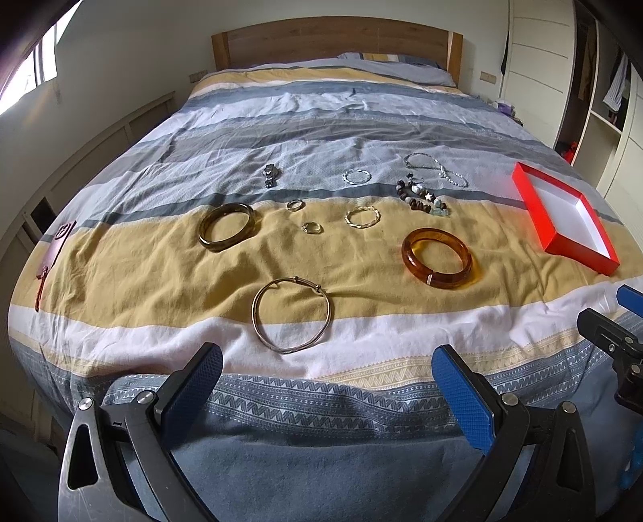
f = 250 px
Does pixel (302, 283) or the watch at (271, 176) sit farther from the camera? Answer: The watch at (271, 176)
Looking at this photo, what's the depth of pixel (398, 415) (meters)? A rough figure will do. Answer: 0.14 m
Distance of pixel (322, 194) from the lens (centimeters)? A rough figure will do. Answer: 31 cm
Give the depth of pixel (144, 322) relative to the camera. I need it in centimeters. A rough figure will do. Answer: 20 cm
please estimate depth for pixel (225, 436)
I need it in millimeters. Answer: 124 mm
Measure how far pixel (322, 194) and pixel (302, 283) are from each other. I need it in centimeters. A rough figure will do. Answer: 15 cm
